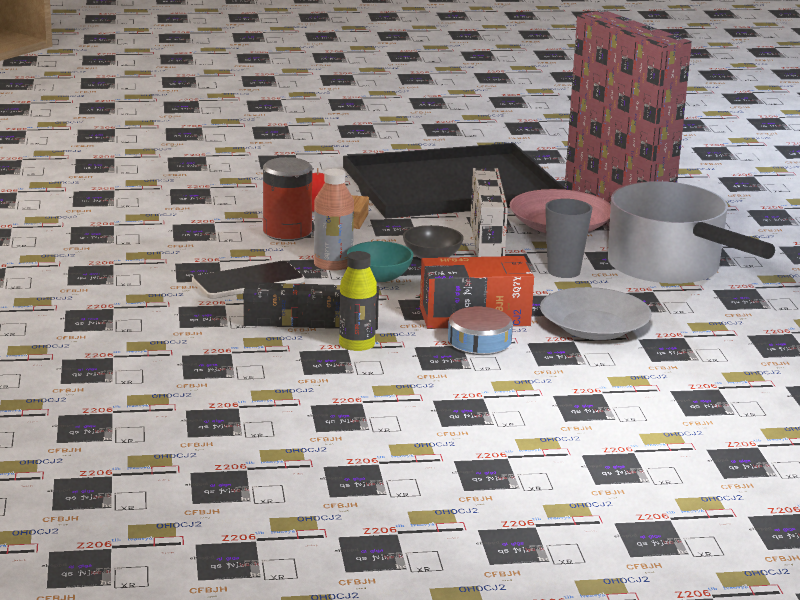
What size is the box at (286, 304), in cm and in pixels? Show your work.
Real size ≈ 12.8 cm
Edge pixels: (243, 303), (339, 306)
Apparent size = √((339 − 243)² + (306 − 303)²) = 96 px
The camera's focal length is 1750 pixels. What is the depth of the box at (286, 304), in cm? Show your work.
Depth = focal length × real size ÷ apparent size = 1750 × 12.8 ÷ 96 = 233.3 cm
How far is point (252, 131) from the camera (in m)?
3.095
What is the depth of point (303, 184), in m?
2.606
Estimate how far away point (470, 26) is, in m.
3.772
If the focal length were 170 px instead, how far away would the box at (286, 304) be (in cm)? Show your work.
Depth = focal length × real size ÷ apparent size = 170 × 12.8 ÷ 96 = 22.7 cm
